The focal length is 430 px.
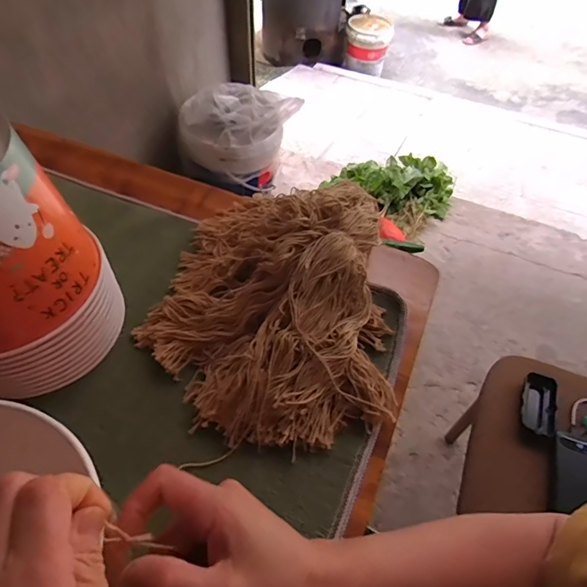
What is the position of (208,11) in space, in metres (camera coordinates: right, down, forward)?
(-0.255, -0.847, 1.295)

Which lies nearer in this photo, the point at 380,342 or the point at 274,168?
the point at 380,342

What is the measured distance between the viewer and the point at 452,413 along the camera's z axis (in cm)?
112.8

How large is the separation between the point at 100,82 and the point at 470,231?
121.9cm

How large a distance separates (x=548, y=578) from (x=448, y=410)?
0.880 metres

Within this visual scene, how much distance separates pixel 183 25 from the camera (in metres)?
1.212

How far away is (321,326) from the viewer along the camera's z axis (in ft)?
1.286

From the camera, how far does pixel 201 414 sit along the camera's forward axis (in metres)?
0.383

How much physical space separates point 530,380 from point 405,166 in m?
0.982

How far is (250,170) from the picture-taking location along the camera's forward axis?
48.85 inches

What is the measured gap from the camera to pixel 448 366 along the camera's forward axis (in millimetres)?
1219

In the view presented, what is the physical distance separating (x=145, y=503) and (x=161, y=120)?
122.0 cm

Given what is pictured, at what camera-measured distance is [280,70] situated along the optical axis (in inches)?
102.89

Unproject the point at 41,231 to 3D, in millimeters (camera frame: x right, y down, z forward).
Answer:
(-185, -46, 315)

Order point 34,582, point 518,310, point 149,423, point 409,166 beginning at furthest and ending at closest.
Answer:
point 409,166
point 518,310
point 149,423
point 34,582

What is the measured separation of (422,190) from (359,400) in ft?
4.309

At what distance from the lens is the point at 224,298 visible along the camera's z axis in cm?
43.9

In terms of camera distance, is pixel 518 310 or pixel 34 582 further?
pixel 518 310

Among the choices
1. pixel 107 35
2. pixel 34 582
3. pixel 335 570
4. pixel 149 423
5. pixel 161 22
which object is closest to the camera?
pixel 34 582

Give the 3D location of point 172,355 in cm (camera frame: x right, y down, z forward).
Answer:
(-11.6, 5.9, 41.3)

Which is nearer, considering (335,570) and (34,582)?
(34,582)

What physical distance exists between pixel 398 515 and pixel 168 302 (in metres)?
0.835

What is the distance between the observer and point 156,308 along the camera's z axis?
0.442 metres
